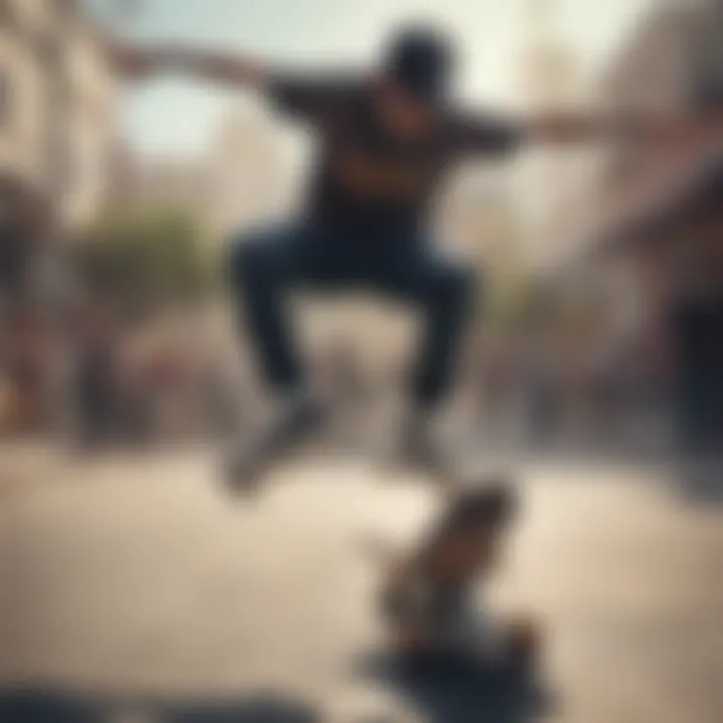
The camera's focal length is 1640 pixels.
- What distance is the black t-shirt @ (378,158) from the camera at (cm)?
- 473.3 centimetres.
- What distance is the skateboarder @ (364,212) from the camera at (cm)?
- 471.7 centimetres.
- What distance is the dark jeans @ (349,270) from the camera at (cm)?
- 470.2 centimetres.
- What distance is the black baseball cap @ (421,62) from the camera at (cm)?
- 476.0 centimetres.
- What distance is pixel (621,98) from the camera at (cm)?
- 480.9 centimetres.
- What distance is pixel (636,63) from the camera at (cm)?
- 481.1 centimetres.
